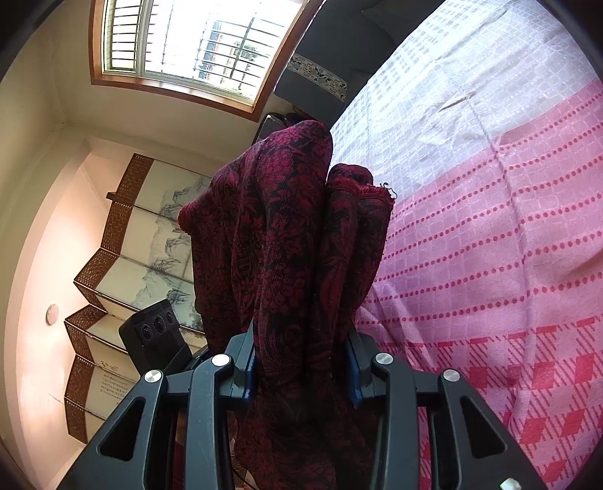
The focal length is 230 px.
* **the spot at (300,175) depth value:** 8.2 centimeters
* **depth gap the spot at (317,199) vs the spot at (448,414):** 3.5 centimeters
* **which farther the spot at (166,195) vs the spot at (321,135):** the spot at (166,195)
